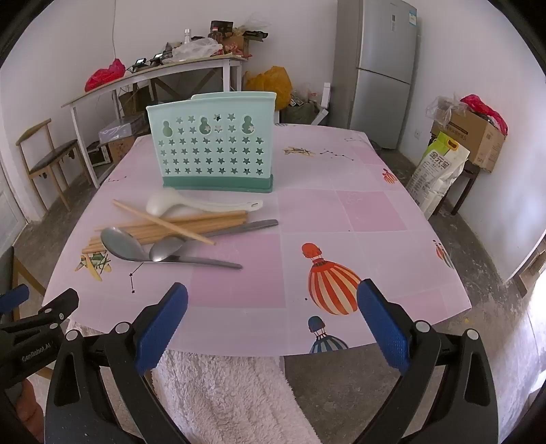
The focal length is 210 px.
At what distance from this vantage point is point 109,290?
0.181 m

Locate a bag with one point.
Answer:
(440, 171)

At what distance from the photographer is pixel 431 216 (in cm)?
109.0

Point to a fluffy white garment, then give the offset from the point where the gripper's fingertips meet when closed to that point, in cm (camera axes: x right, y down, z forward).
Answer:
(222,393), offset (-4.5, 11.7, 1.3)

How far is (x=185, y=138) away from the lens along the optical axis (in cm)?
26.6

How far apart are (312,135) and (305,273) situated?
449 mm

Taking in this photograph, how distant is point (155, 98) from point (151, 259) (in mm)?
2283

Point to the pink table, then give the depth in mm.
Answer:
[341, 212], 297 mm

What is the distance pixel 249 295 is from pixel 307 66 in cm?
231.2

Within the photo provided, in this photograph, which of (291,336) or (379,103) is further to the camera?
(379,103)

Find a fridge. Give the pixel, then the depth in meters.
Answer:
(386,68), 1.225 meters

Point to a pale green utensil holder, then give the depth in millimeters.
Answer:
[213,147], 280 millimeters

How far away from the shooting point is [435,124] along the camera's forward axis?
938 mm

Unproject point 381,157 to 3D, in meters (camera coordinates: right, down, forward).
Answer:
(1.008, -0.612, 1.644)

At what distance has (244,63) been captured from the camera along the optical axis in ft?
5.376

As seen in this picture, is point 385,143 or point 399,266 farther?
point 385,143

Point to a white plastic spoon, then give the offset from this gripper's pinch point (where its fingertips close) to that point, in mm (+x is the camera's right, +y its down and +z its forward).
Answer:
(164, 205), offset (-151, -65, 139)

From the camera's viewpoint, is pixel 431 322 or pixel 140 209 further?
pixel 140 209

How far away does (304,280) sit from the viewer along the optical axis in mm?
213

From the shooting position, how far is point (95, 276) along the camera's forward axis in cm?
19.0

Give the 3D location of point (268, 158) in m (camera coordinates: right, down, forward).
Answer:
(-0.003, -0.094, 0.283)

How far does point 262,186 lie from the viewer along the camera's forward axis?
31.5 centimetres

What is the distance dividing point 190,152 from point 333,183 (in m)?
0.245
